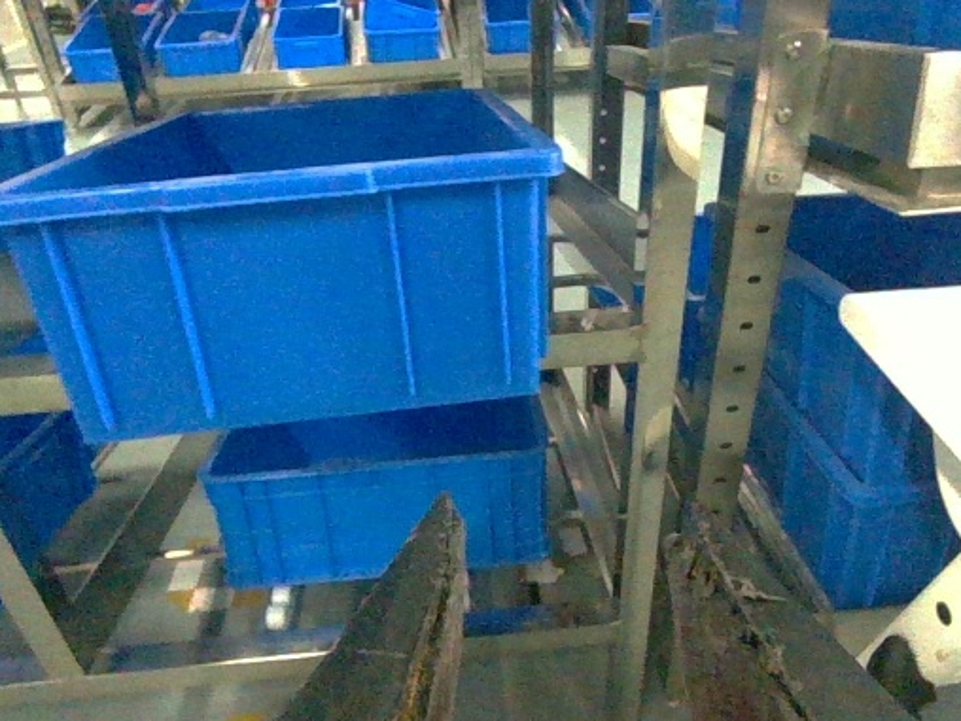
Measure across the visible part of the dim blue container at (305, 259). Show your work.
Actual span ≈ 32.2 cm
Edge pixels: (28, 289), (544, 235)
Span in pixels = sqrt((544 - 28)^2 + (289 - 235)^2) = 519 px
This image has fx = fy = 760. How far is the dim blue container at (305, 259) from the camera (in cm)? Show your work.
Depth = focal length * actual span / span in pixels = 760 * 32.2 / 519 = 47.2 cm
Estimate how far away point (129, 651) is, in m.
0.907
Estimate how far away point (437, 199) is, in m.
0.464
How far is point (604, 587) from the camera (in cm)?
125.0
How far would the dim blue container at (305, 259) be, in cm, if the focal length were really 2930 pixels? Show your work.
Depth = focal length * actual span / span in pixels = 2930 * 32.2 / 519 = 181.8 cm
